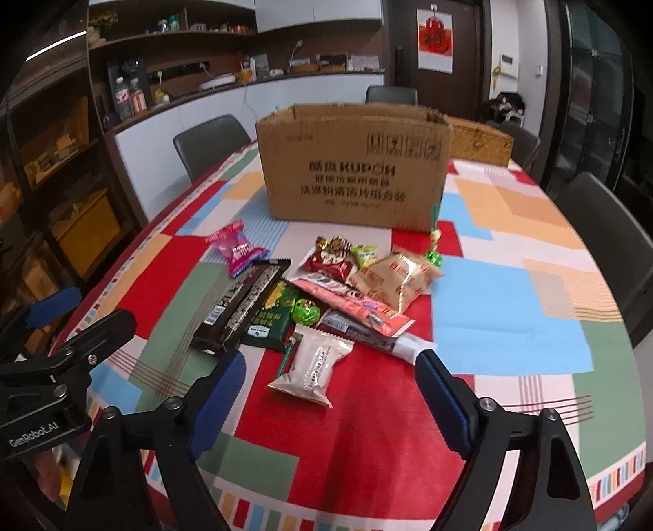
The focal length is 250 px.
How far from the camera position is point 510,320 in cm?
21.8

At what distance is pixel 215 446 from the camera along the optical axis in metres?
0.156

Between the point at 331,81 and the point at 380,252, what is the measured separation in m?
1.992

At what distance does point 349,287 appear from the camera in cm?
25.0

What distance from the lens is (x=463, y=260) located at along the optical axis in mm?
282

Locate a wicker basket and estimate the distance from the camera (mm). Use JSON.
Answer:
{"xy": [482, 139], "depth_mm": 489}

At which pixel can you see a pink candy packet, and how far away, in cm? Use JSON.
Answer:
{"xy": [237, 249], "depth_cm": 28.9}

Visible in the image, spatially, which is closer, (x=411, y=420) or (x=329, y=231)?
(x=411, y=420)

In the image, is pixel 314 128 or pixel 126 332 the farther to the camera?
pixel 314 128

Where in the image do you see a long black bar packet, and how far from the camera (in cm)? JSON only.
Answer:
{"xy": [241, 304], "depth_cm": 22.4}

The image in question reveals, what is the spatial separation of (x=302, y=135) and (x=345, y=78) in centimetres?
190.7

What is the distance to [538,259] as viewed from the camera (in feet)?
0.908

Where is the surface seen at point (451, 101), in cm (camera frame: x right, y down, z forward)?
(116.1, -172.6, 175.6)

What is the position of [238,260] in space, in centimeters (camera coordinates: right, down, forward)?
(-11.1, -2.5, 28.8)

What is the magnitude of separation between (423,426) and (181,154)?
101.5 centimetres

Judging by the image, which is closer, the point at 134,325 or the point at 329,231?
the point at 134,325

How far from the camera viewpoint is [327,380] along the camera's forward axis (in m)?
0.178

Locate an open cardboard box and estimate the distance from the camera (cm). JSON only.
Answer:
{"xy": [353, 168], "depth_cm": 27.2}

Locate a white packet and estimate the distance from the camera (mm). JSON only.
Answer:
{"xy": [312, 368], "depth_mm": 177}

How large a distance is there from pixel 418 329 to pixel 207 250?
0.294m

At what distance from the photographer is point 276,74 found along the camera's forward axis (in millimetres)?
1592

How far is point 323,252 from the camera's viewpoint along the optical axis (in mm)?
280
